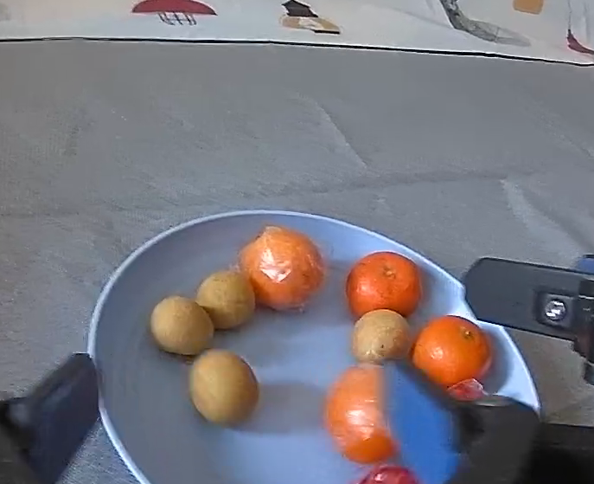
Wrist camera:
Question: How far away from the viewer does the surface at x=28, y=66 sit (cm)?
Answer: 42.4 cm

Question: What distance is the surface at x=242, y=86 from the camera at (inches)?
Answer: 18.8 in

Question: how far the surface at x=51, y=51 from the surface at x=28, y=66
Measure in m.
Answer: 0.029 m

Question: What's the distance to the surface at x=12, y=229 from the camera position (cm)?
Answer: 30.4 cm

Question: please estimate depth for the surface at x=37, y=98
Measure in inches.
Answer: 15.6 in

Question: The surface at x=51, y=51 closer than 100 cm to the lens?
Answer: yes

